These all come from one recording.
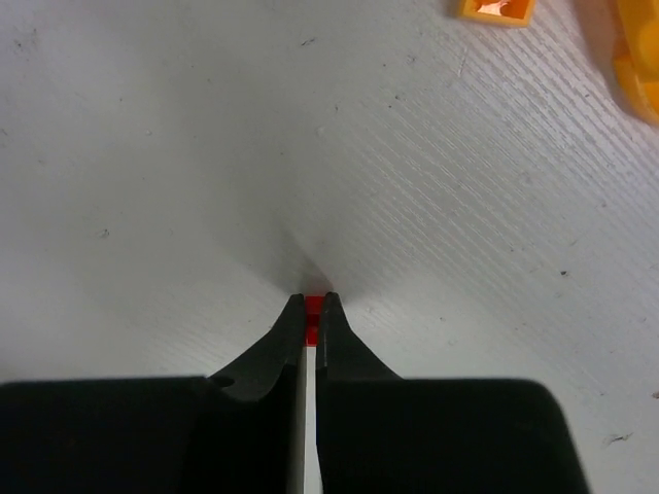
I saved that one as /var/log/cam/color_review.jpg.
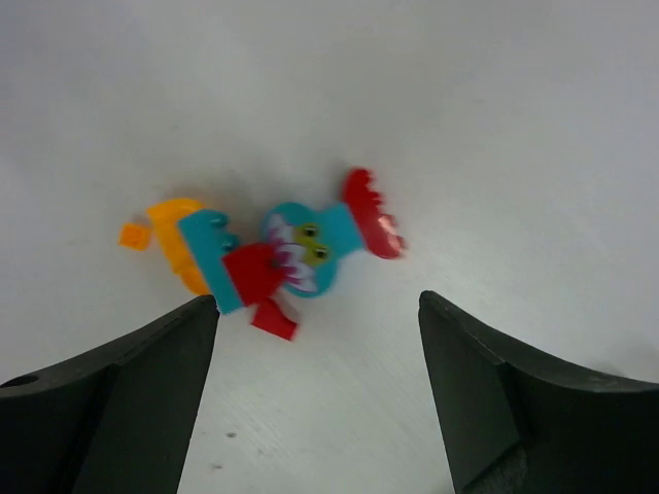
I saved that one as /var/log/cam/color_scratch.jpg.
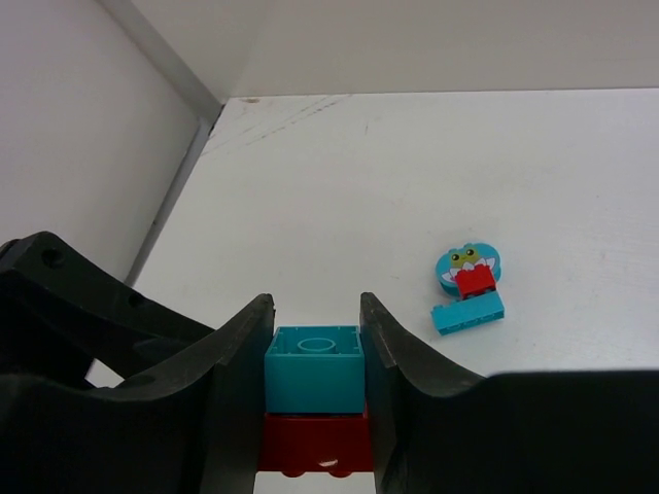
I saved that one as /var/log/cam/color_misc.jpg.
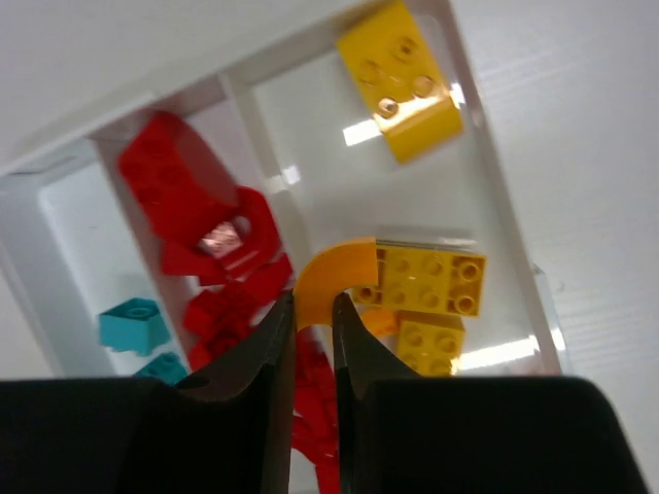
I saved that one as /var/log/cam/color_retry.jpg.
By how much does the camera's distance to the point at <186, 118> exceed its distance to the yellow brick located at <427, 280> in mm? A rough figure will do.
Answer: 31 millimetres.
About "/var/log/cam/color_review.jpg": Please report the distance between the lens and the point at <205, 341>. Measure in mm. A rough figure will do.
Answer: It's roughly 167 millimetres from the lens.
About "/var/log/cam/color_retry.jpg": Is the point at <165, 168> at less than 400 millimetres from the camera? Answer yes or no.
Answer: Yes.
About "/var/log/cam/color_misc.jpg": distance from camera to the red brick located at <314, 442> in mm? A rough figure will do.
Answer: Roughly 112 millimetres.
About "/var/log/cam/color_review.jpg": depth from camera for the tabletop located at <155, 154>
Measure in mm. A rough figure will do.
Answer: 131 millimetres or so.
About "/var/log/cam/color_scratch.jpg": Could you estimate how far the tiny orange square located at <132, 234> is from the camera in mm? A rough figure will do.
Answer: Looks like 282 millimetres.
